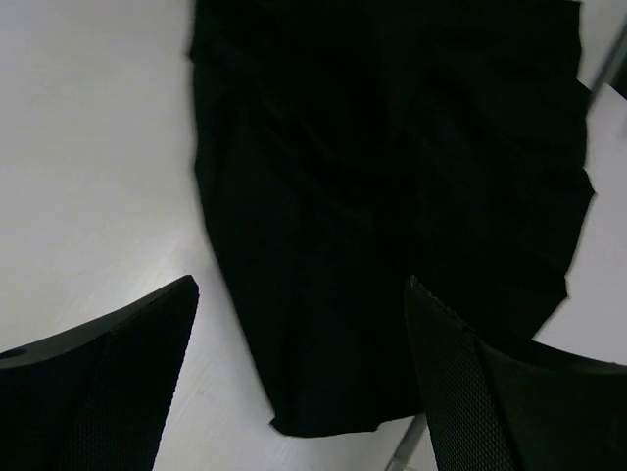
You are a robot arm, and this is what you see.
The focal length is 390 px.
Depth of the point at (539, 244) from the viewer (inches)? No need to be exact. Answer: 14 inches
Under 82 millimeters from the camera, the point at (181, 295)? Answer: no
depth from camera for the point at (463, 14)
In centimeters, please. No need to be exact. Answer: 32 centimeters
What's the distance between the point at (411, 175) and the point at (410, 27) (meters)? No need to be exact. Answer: 0.12 meters
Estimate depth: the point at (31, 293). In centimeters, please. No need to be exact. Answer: 27 centimeters
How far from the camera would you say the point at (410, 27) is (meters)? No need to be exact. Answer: 0.30 meters
